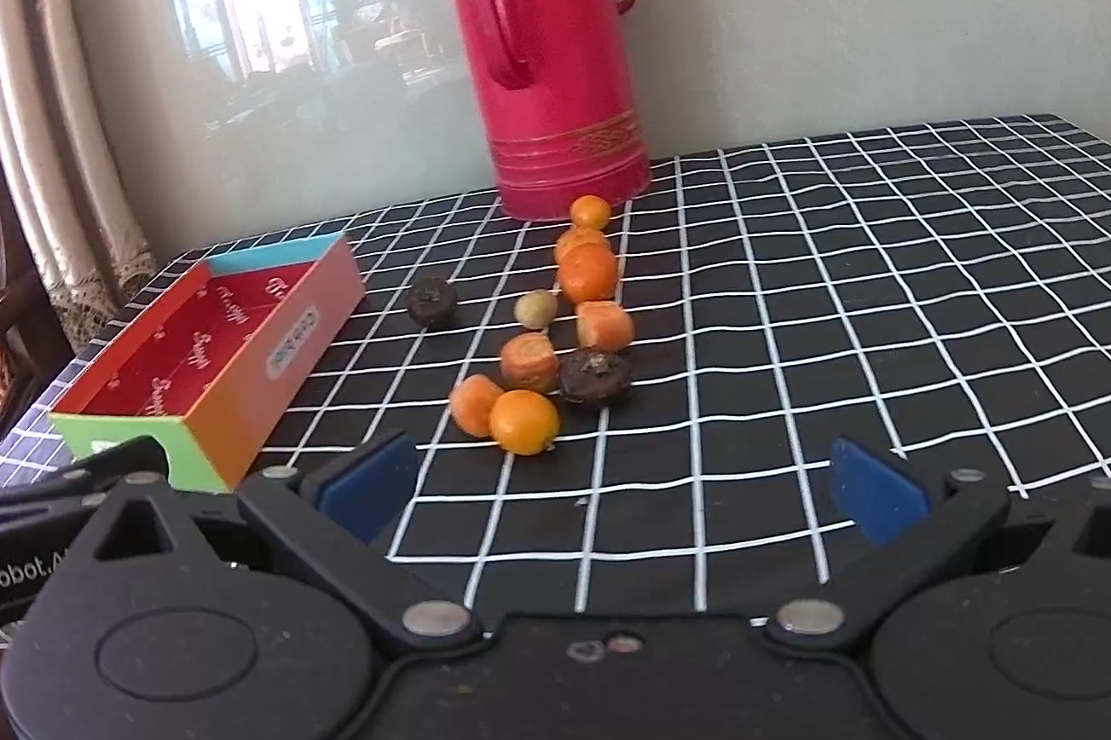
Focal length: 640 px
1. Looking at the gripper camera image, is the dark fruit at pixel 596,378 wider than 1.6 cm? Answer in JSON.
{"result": true}
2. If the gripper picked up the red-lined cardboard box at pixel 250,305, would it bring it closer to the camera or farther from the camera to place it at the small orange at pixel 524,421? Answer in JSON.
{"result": "closer"}
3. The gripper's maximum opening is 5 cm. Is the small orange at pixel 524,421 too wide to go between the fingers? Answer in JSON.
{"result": false}
